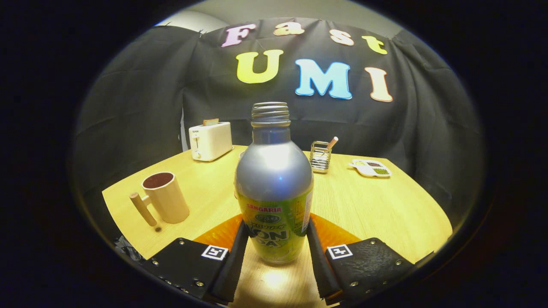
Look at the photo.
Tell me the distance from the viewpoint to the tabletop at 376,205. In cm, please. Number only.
26.8
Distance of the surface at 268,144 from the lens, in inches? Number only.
3.6
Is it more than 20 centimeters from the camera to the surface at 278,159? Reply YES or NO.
NO
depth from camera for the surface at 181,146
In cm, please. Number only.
101.9
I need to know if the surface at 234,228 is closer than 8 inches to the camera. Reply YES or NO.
YES
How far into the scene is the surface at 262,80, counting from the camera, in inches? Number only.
29.1
